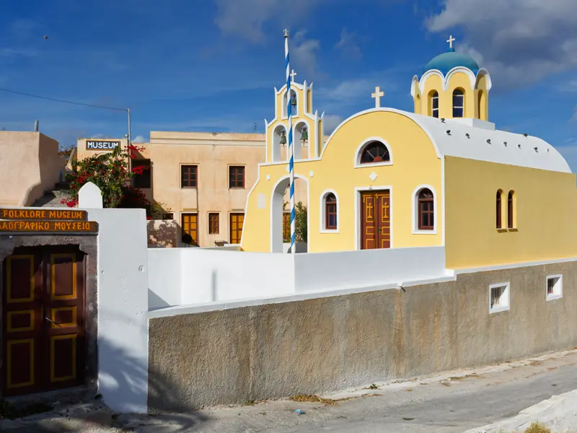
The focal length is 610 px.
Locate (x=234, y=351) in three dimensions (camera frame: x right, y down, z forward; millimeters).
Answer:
(-825, 2066, 9312)

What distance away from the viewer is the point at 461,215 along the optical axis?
14.8 meters

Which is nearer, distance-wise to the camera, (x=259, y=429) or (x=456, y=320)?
(x=259, y=429)

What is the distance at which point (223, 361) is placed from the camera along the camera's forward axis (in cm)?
918

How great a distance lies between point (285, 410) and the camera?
9352 millimetres

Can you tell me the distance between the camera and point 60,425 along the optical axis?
7359 mm

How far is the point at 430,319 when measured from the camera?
1314cm

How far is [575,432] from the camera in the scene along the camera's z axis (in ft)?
29.6

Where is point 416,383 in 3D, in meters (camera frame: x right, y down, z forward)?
(2.60, 3.39, 12.30)

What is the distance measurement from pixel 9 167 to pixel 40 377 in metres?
15.1

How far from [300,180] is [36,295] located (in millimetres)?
20882

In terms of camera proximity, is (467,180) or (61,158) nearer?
(467,180)

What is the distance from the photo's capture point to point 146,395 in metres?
8.32

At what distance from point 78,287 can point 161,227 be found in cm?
1485

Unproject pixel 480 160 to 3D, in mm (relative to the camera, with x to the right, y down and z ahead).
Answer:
(4939, -1436, 15578)

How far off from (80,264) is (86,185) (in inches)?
46.9

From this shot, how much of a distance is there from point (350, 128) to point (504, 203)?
464 centimetres

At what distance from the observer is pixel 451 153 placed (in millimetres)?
15156

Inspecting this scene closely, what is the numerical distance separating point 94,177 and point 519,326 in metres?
15.4

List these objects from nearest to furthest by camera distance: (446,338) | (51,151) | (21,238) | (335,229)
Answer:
(21,238) → (446,338) → (335,229) → (51,151)

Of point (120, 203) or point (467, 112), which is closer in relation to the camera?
point (467, 112)

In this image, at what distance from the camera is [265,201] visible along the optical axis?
18.6m

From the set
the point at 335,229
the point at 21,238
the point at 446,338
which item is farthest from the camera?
the point at 335,229
